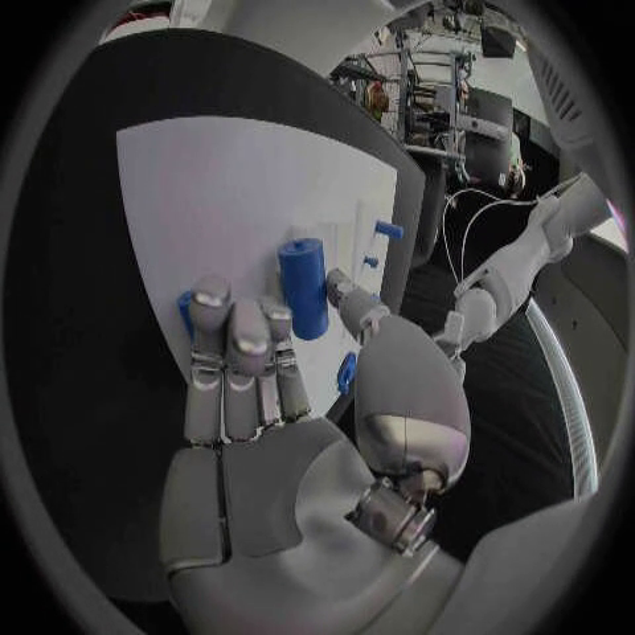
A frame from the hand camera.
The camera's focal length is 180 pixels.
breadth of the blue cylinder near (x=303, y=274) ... 3cm
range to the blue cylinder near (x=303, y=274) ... 12cm
